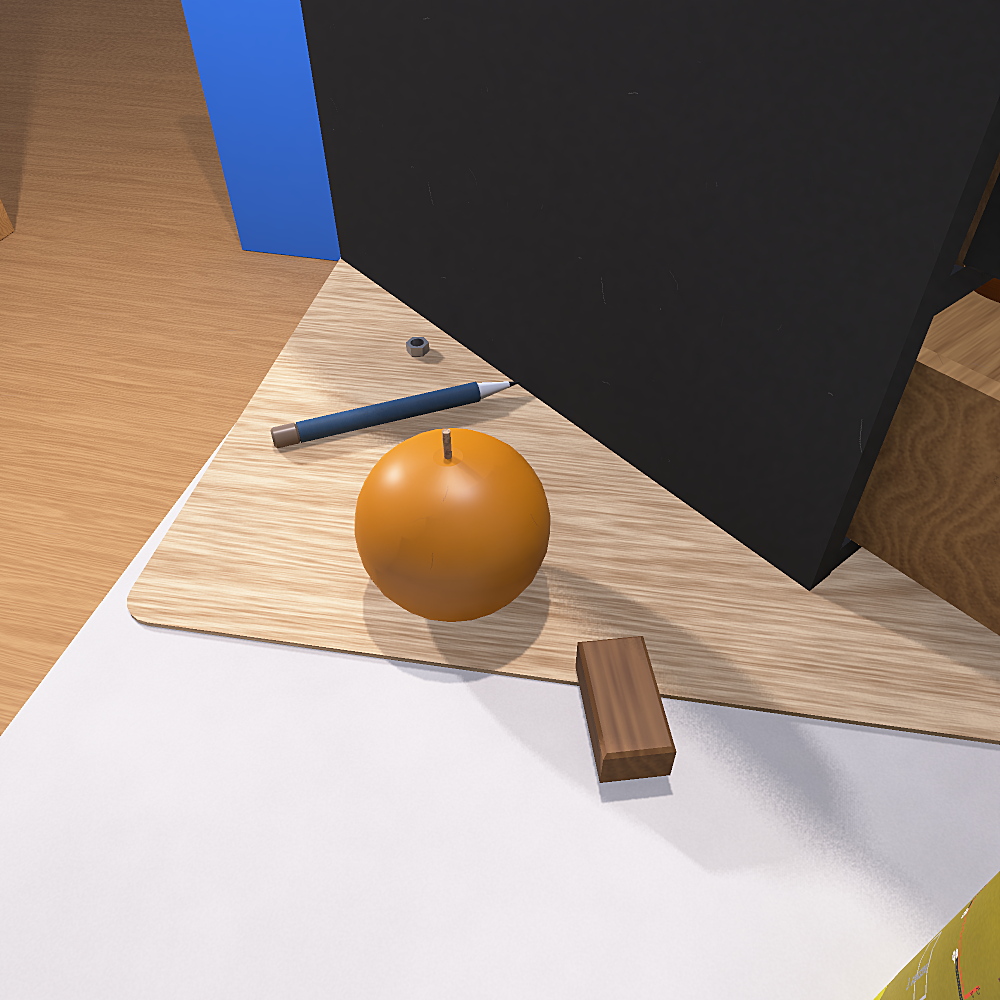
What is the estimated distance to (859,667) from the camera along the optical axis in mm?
270

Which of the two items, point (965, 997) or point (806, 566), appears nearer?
point (965, 997)

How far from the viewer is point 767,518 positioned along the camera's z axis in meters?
0.293

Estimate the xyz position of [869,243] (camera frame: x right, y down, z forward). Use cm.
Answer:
(9.6, -6.7, 21.7)

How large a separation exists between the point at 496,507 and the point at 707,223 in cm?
10.8

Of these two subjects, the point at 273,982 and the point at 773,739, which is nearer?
the point at 273,982

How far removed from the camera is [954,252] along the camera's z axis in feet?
0.688

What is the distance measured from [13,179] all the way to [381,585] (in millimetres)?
3095

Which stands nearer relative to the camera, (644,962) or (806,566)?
(644,962)

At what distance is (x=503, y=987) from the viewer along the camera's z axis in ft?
0.678

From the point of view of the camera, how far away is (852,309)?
22.9 centimetres

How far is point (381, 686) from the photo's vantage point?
0.885ft

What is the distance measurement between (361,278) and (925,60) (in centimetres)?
31.8

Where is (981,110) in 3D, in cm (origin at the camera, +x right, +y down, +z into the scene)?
(10.5, -8.5, 18.2)

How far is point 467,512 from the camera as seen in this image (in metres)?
0.247

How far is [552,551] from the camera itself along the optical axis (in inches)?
12.14

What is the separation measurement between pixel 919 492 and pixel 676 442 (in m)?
0.085
